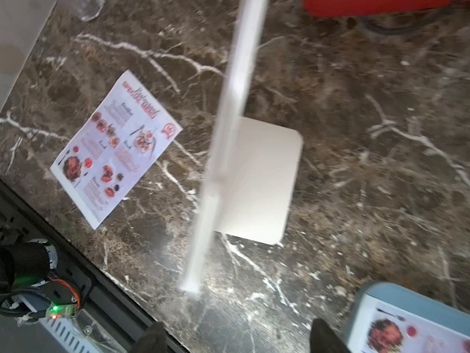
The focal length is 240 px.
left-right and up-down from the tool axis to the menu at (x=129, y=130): Left: 177 mm and up: 8 mm.
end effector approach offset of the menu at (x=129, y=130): 322 mm.
